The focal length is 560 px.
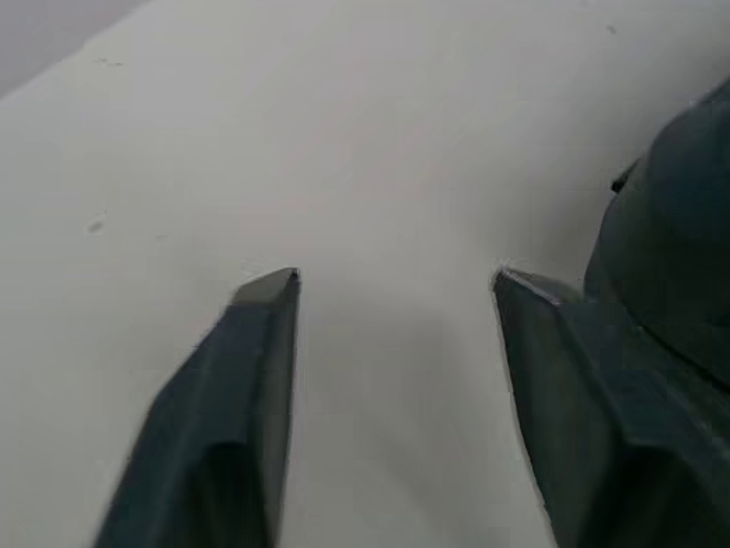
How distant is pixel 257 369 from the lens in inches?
2.66

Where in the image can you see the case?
[716, 229]

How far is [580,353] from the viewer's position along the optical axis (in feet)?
0.23

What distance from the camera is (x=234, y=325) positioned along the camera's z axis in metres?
0.07

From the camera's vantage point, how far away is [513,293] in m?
0.09

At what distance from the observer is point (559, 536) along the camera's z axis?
2.91 inches
